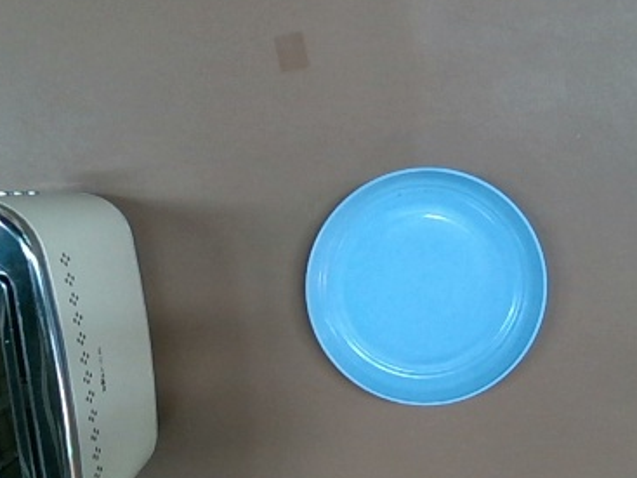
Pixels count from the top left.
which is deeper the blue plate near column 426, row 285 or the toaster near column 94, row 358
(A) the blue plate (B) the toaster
A
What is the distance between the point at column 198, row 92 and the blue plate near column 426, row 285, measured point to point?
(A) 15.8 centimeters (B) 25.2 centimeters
B
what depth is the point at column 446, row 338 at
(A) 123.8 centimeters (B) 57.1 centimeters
B
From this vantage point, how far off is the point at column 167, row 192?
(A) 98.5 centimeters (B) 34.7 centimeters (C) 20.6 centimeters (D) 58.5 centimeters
D
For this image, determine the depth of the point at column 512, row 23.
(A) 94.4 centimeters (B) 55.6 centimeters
B
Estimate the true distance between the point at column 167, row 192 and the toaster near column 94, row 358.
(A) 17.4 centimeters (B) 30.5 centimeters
A
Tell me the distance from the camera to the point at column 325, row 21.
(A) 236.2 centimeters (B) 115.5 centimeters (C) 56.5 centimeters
C
